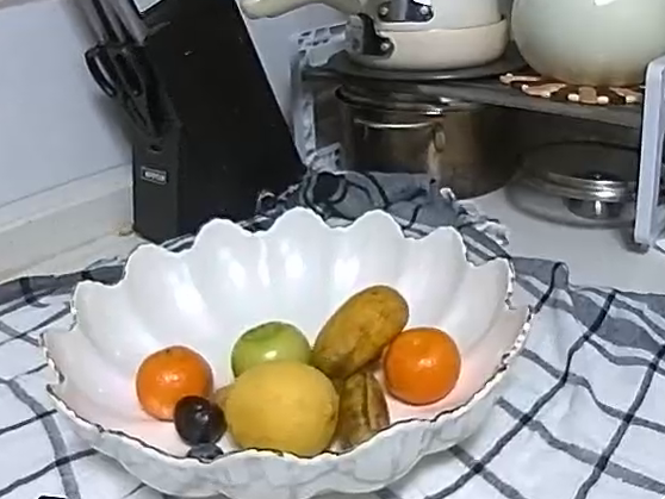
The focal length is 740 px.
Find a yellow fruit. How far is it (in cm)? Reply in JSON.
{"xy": [279, 407], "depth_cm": 37.2}
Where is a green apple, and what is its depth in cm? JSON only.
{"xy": [272, 342], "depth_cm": 42.8}
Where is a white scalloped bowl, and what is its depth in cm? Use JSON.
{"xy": [238, 278], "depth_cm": 53.8}
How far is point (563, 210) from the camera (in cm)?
73.0
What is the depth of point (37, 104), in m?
0.639
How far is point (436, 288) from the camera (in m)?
0.506
